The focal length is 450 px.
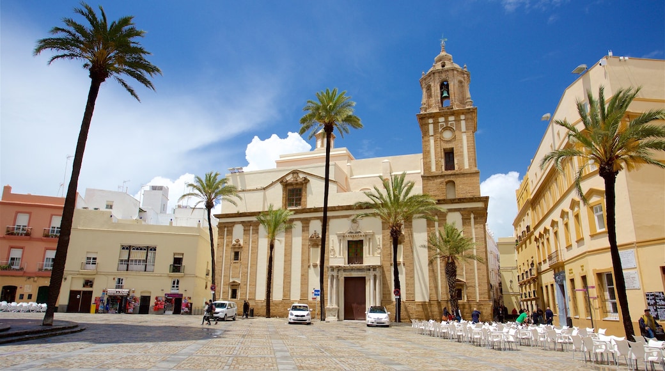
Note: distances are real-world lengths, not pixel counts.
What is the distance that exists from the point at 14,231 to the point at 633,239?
4778cm

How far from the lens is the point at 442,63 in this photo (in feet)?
129

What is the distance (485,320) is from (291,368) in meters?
25.0

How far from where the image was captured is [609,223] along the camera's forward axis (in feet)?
55.2

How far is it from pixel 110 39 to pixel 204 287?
1248 inches

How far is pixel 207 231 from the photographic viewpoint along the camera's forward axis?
49.9m

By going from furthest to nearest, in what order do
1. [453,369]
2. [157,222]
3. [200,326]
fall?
[157,222] → [200,326] → [453,369]

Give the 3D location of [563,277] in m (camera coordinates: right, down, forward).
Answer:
(14.65, 5.85, 28.72)

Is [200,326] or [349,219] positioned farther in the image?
[349,219]

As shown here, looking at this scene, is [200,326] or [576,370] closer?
[576,370]

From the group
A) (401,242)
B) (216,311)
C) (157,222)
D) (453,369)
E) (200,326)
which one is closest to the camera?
(453,369)

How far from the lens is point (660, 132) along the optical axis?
16.7 meters

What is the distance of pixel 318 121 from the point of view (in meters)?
35.6

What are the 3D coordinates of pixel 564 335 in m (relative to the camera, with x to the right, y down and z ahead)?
(8.47, 5.46, 16.52)

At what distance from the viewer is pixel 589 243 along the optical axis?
2380cm

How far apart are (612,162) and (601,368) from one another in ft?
27.2

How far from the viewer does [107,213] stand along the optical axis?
43219 mm

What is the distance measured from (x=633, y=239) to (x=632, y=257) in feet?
2.64

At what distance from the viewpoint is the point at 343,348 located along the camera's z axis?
15.7m

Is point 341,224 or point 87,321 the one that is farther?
point 341,224

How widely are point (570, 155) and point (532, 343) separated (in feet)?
26.1

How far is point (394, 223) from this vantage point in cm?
3316

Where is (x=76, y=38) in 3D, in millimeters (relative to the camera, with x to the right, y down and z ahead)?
(-11919, -6830, 21094)
